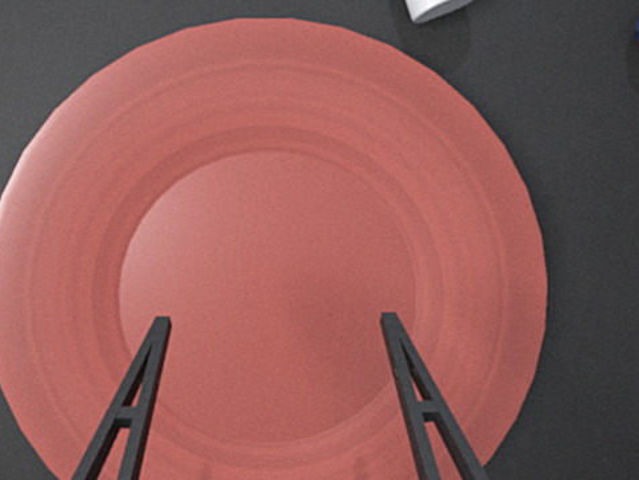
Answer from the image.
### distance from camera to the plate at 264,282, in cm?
17.7

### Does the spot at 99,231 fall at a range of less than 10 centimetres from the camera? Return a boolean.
False

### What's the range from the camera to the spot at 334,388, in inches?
7.3

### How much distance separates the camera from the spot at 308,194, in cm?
17.4

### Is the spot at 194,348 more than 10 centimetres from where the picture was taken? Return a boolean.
True

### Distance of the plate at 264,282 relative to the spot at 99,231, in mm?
71

